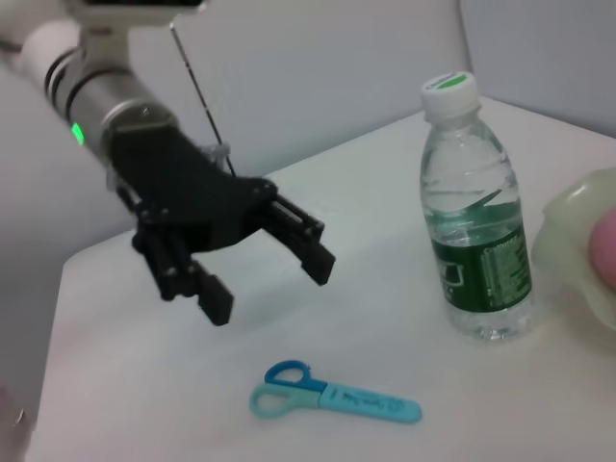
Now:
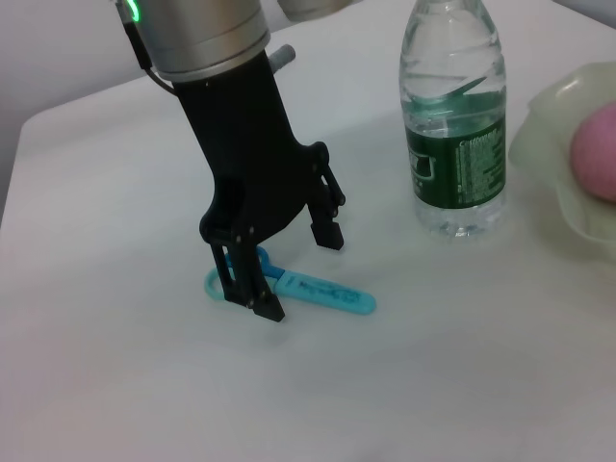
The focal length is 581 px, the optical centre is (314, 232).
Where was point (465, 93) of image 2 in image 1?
[484, 205]
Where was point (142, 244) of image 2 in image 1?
[187, 368]
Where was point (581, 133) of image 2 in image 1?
[597, 233]
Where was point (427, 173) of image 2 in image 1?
[457, 280]
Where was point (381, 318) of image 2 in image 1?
[428, 425]
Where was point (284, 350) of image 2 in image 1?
out of view
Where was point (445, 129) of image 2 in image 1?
[466, 238]
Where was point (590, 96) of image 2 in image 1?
[599, 200]
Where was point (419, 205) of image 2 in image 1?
[451, 311]
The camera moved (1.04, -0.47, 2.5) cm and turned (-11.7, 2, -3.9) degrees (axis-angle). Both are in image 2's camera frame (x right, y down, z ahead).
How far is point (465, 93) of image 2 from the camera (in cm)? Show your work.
In image 1: (484, 205)
Lens distortion: small
With the camera's turn undone = (484, 205) rotated by (11.7, -2, 3.9) degrees = (472, 96)
Shift in x = 472 − 465 = 7 px, too small to triangulate
Estimated depth ≈ 31.8 cm
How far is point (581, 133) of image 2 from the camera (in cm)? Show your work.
In image 1: (597, 233)
Lens distortion: small
With the camera's turn undone = (597, 233) rotated by (11.7, -2, 3.9) degrees = (580, 133)
Shift in x = 580 − 581 = -1 px, too small to triangulate
Estimated depth ≈ 36.7 cm
